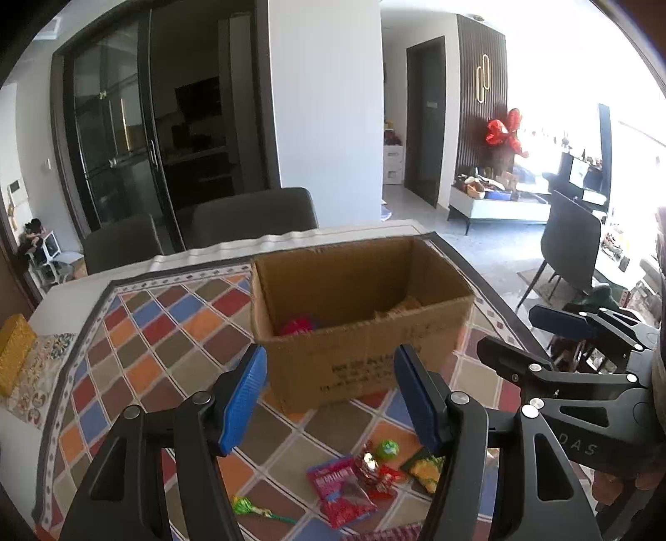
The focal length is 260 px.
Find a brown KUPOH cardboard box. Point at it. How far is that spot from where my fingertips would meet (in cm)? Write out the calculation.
Where the fingertips would meet: pixel (329, 349), depth ≈ 13.1 cm
Brown KUPOH cardboard box: pixel (348, 286), depth ≈ 37.1 cm
Ahead = object depth − fingertip depth = 37.1 − 13.1 = 24.0 cm
Right of the fingertips ≈ 2.7 cm
Down from the fingertips ≈ -3.0 cm
Total distance = √(ahead² + right² + down²) = √(24.0² + 2.7² + (-3.0)²) = 24.3 cm
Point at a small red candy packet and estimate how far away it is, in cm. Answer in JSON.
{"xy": [345, 502], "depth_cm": 19.3}
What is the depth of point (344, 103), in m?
1.108
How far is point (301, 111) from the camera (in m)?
1.095
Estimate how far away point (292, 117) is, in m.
1.107
